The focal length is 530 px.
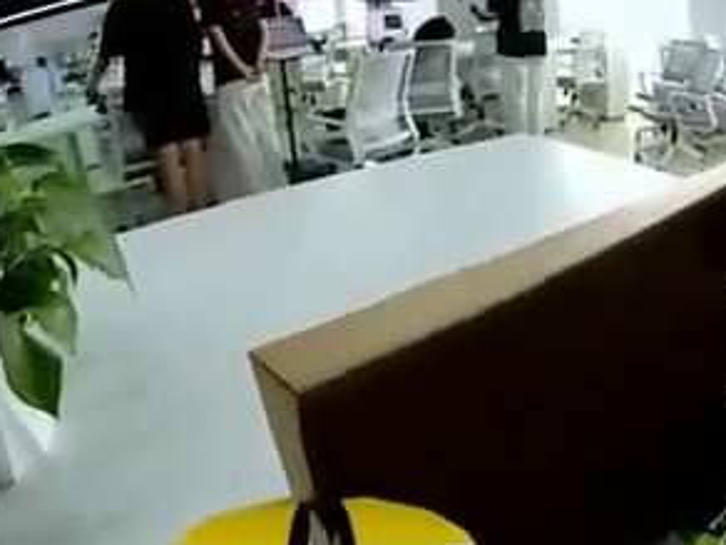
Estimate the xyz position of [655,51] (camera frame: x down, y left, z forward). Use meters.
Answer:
(-2.145, -2.917, 4.269)

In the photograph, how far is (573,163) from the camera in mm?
1035

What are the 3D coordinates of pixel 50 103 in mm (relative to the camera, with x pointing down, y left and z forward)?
(-1632, 2970, 4214)

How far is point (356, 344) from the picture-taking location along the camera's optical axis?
115mm

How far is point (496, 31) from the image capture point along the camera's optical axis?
3396 mm

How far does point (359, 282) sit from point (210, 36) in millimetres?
2387

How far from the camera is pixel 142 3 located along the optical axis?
7.410 ft

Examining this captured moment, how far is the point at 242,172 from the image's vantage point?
279.4cm

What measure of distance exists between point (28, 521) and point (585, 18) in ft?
19.444

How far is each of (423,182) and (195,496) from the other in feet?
2.428

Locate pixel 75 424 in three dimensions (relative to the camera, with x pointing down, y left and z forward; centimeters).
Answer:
(15.2, 28.1, 44.9)

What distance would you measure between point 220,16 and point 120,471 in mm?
2661

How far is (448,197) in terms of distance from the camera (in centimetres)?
89.6

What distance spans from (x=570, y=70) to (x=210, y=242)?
4.518 m

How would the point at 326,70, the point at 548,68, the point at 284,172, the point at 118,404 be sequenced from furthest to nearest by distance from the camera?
the point at 326,70 > the point at 548,68 > the point at 284,172 > the point at 118,404

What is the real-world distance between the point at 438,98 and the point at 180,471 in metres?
3.194

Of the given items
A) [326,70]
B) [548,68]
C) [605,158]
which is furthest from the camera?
[326,70]

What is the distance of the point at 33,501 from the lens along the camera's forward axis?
35.6 centimetres

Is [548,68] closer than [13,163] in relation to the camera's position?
No

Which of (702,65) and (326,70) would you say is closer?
(702,65)

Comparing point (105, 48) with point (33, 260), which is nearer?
point (33, 260)

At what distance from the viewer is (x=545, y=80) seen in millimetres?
3717

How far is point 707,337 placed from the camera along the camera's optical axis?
263 millimetres
